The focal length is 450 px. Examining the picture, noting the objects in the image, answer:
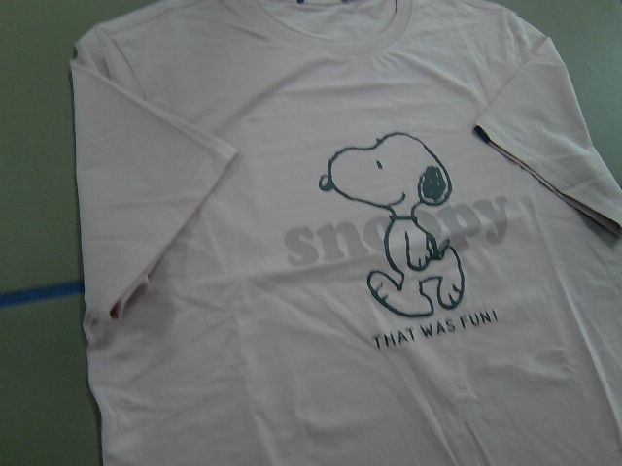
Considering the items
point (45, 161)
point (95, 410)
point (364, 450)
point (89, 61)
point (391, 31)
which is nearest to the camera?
point (95, 410)

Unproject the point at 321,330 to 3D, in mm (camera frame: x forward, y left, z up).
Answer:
(343, -7, -72)

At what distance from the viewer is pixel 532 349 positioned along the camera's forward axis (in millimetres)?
373

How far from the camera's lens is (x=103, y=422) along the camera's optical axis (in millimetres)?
294

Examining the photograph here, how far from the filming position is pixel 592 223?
16.94 inches

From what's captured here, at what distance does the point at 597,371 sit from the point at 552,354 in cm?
4.3

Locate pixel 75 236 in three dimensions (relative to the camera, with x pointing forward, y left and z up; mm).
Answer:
(332, 173, 0)

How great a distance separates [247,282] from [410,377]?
0.145 meters

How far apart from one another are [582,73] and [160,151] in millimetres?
455

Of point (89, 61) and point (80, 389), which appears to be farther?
point (89, 61)

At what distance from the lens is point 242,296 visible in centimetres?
34.0

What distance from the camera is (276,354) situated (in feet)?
1.084

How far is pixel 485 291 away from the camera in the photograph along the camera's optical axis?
0.382 m

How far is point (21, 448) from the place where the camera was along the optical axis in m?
0.282

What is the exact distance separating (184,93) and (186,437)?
0.893 feet

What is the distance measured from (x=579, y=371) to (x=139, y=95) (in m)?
0.434

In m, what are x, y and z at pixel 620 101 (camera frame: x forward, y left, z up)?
(0.494, -0.339, 0.148)

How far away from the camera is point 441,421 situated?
0.340 m

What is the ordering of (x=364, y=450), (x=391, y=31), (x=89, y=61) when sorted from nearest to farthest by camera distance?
(x=364, y=450) → (x=89, y=61) → (x=391, y=31)

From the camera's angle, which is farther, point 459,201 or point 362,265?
point 459,201

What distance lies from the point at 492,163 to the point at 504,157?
17 millimetres

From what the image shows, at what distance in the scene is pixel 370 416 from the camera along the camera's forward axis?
0.331 meters

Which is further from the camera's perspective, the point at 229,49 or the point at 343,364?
the point at 229,49
